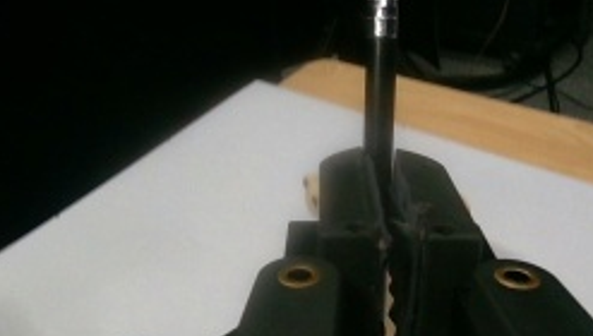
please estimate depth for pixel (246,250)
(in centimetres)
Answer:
In this image, the depth of pixel (246,250) is roughly 38.6 cm.
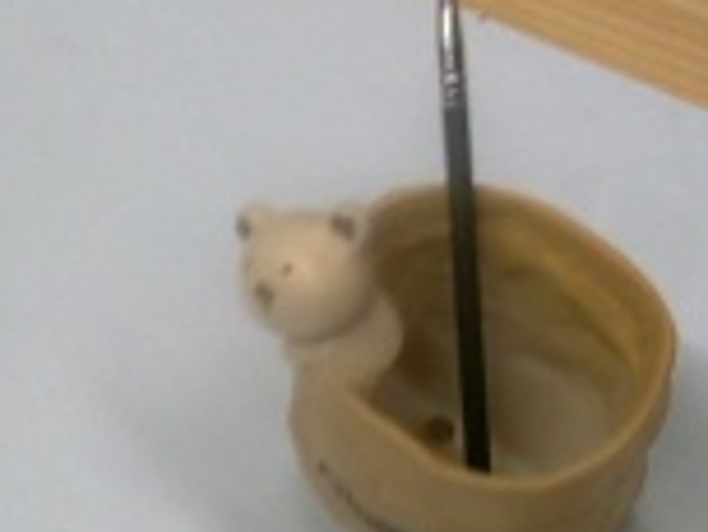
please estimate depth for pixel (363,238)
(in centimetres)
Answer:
In this image, the depth of pixel (363,238) is roughly 19.1 cm.
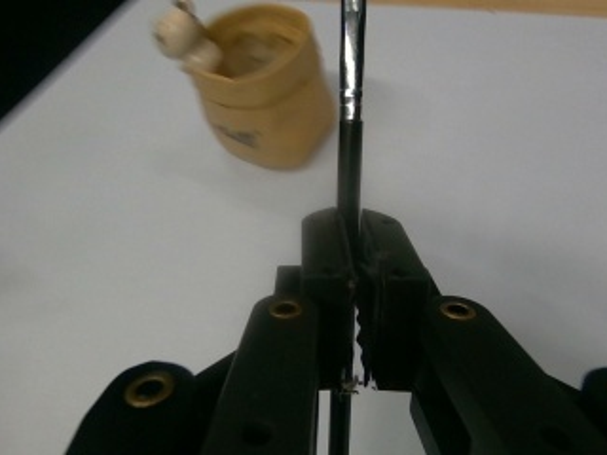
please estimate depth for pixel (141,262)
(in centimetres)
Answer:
In this image, the depth of pixel (141,262) is roughly 26.5 cm.
